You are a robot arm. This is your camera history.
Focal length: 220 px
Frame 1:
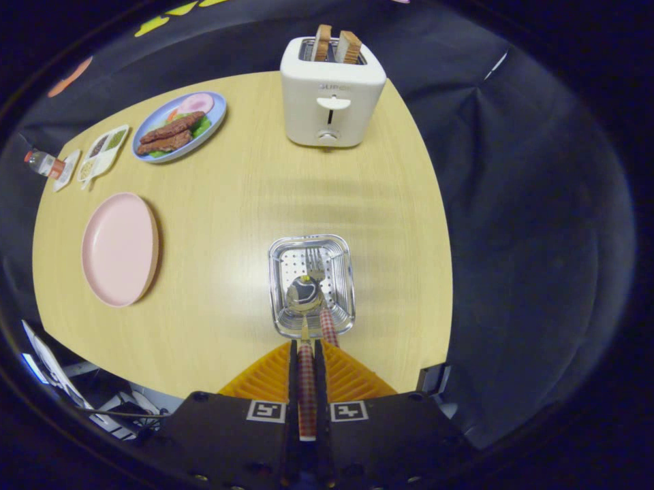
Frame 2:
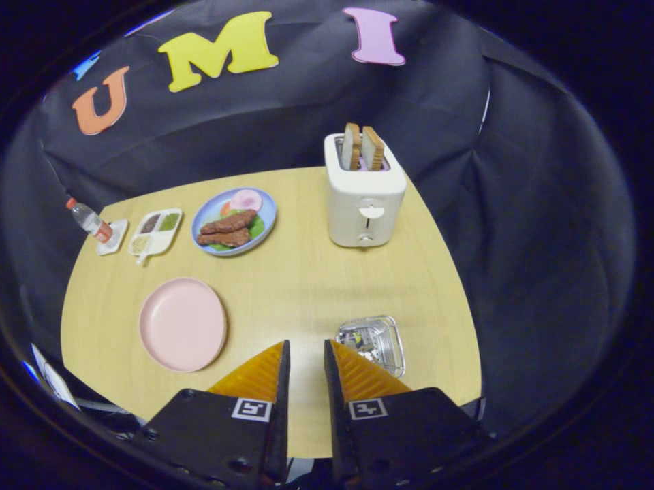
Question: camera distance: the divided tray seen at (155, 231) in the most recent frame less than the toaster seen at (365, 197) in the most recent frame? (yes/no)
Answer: No.

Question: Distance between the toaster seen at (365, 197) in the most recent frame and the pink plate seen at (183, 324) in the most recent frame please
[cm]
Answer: 41.4 centimetres.

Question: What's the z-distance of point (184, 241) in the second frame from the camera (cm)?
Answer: 45.4 centimetres.

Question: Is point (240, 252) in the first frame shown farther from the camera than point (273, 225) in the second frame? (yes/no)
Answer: No.

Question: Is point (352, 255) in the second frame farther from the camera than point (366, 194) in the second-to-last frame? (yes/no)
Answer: Yes.

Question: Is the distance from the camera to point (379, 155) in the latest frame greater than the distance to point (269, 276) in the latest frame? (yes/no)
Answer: No.

